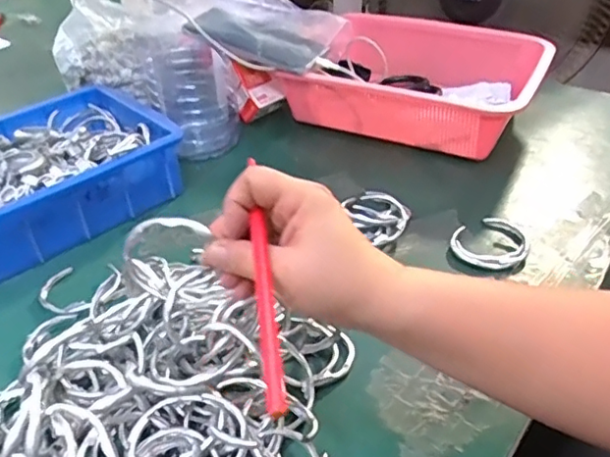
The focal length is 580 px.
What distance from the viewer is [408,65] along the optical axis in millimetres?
806

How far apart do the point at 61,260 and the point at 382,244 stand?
29.1 centimetres

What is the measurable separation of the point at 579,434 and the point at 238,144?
1.578 ft

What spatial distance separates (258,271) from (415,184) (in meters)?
0.320

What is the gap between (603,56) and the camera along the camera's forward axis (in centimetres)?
211.2

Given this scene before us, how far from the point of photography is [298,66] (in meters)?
0.644

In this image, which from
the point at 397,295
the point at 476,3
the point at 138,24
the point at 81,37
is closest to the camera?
the point at 397,295

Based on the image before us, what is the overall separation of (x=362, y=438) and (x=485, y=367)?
0.100 m

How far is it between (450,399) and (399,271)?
126 mm

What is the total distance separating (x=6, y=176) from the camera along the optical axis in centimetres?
50.3

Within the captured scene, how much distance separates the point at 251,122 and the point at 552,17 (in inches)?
20.80

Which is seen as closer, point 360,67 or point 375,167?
point 375,167

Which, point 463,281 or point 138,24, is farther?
point 138,24

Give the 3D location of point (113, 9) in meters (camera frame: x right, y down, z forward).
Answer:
(-0.243, -0.279, 0.737)

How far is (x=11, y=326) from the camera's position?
0.470 m

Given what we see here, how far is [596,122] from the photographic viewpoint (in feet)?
2.356

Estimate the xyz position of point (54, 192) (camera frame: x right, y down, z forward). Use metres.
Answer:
(-0.218, -0.031, 0.504)

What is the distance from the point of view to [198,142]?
2.198 feet

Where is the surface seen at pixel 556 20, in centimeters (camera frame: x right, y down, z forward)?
(39.5, -32.8, 91.2)

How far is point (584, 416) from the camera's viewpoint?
31.9 centimetres

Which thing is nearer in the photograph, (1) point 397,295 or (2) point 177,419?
(1) point 397,295

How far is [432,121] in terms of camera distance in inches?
24.04

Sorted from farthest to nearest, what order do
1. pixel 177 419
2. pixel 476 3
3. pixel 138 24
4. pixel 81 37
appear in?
pixel 476 3
pixel 138 24
pixel 81 37
pixel 177 419
